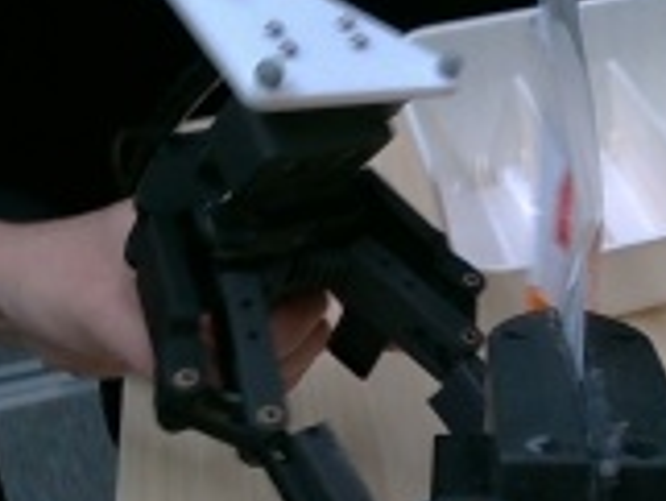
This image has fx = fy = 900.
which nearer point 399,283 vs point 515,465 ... point 515,465
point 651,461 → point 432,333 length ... 0.193 meters
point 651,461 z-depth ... 0.073 meters
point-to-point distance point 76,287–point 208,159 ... 0.080 meters
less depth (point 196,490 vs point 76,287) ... point 76,287
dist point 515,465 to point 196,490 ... 0.311 meters
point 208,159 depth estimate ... 0.251 meters
